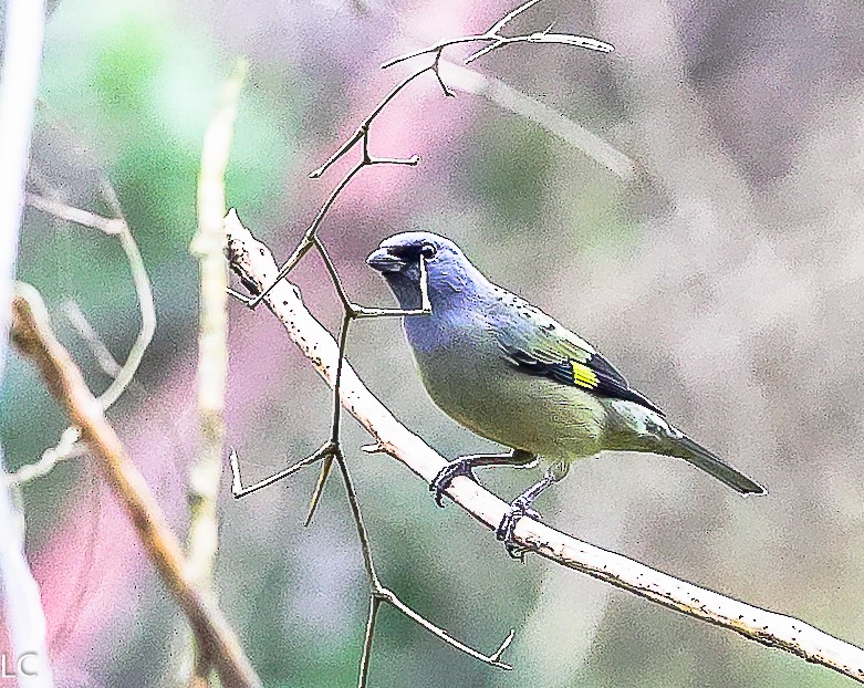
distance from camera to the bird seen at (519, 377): 48 centimeters
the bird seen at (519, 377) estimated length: 13 centimeters
